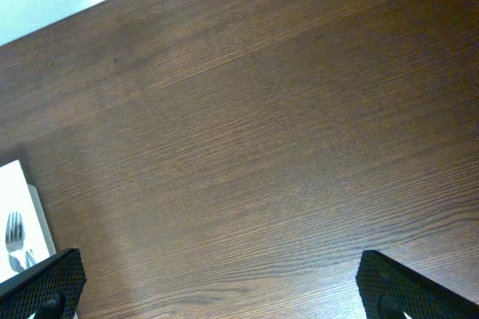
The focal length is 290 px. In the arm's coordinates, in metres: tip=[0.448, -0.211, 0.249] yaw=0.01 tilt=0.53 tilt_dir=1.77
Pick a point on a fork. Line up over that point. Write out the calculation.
Fork: at (13, 230)
Going straight down, the gripper lands at: (242, 207)
Offset right in the image ≈ -0.287 m
Offset up in the image ≈ -0.033 m
Image right, in the arm's axes = (cos(yaw), sin(yaw)) = (cos(0.01), sin(0.01)) = (1.000, 0.010)
Image up, in the arm's axes = (-sin(yaw), cos(yaw)) = (-0.010, 1.000)
Move = offset right × image right + offset up × image up = -0.287 × (1.000, 0.010) + (-0.033) × (-0.010, 1.000) = (-0.287, -0.036) m
Target = tip + move = (0.448, -0.211) + (-0.287, -0.036) = (0.161, -0.247) m
Distance to move = √((-0.287)² + (-0.036)²) = 0.289 m
Lined up before the move (within 0.02 m)? 0.289 ≥ 0.02, so no
